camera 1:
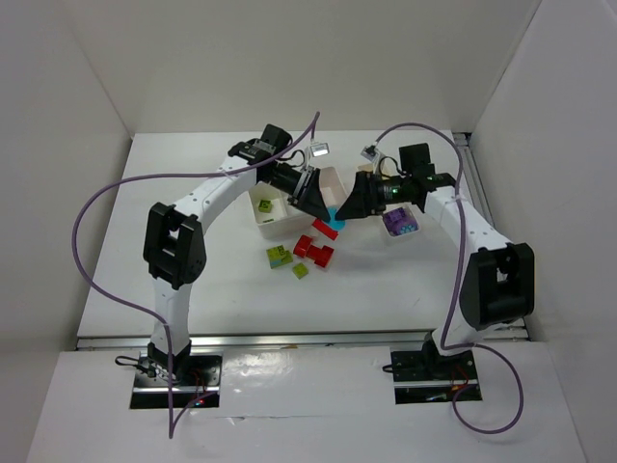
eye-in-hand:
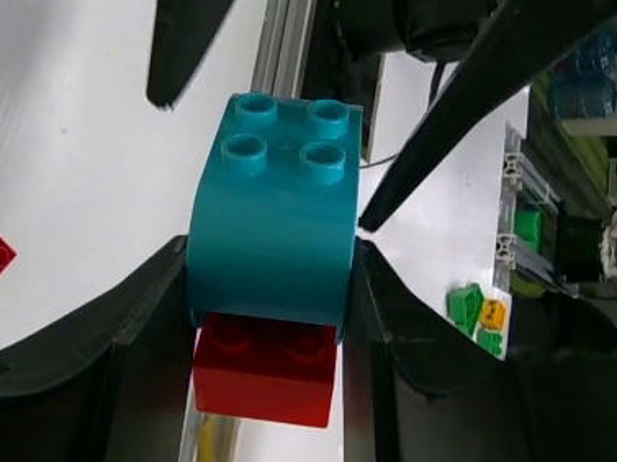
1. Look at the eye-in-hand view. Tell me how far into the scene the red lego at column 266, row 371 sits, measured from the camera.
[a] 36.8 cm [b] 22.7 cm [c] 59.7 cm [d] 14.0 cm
[d]
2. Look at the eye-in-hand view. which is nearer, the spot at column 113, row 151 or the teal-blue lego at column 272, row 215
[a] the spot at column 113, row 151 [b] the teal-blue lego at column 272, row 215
[b]
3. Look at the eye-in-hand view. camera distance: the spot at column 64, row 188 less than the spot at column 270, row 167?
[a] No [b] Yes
[a]
